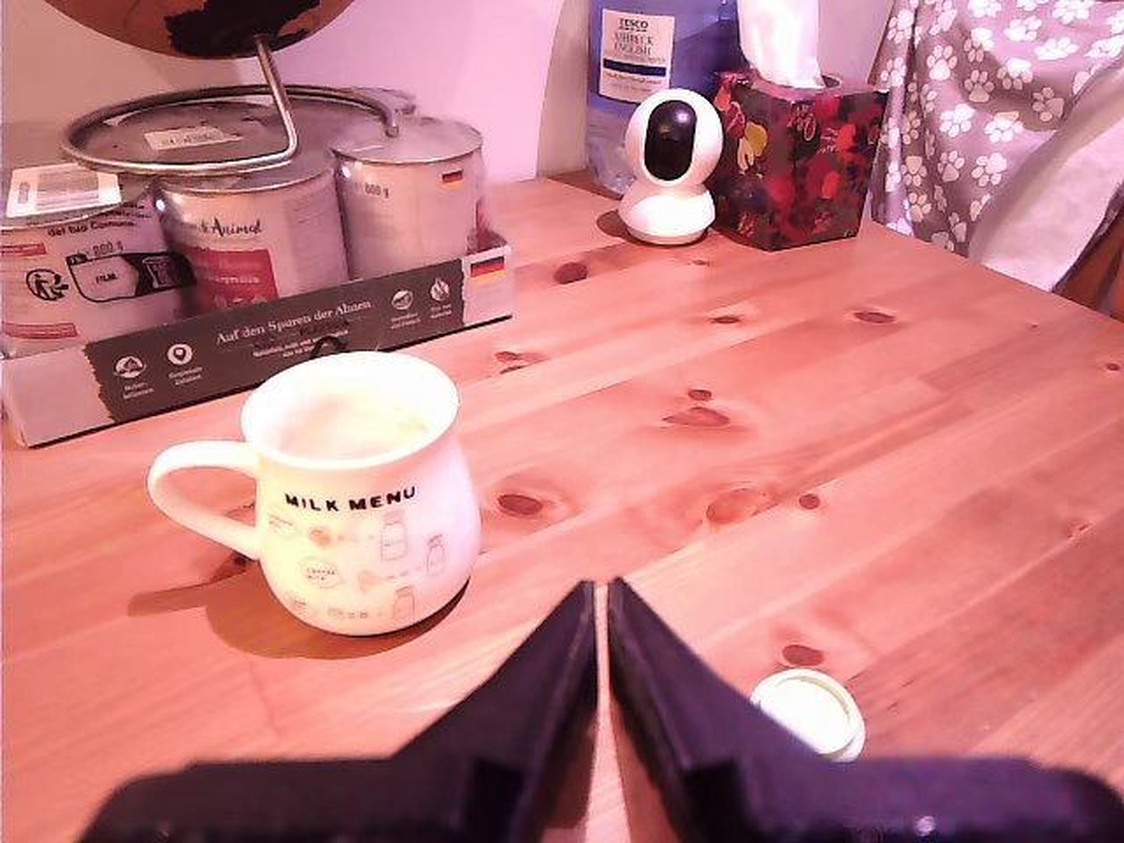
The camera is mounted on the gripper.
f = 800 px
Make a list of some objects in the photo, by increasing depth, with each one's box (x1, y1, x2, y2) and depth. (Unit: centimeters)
- white bottle cap: [750, 669, 866, 760]; 26.7 cm
- white ceramic mug: [148, 351, 481, 636]; 30.1 cm
- pet food can: [0, 125, 191, 357]; 41.3 cm
- pet food can: [156, 153, 349, 313]; 45.9 cm
- pet food can: [335, 116, 485, 277]; 49.6 cm
- floral tissue box: [710, 70, 887, 251]; 65.1 cm
- white security camera: [618, 88, 724, 244]; 65.7 cm
- plastic water bottle: [587, 0, 743, 195]; 71.3 cm
- paw print fabric: [871, 0, 1124, 255]; 74.8 cm

